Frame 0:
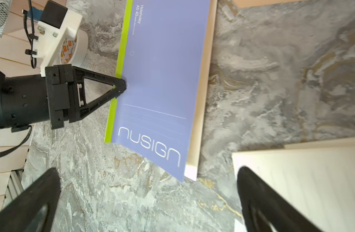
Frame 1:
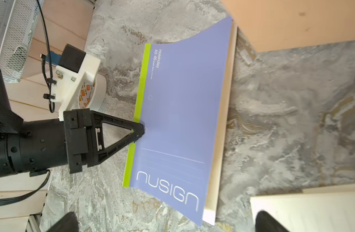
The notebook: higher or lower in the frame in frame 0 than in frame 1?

higher

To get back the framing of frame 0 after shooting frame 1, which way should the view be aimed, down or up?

down

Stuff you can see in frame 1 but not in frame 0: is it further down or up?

up

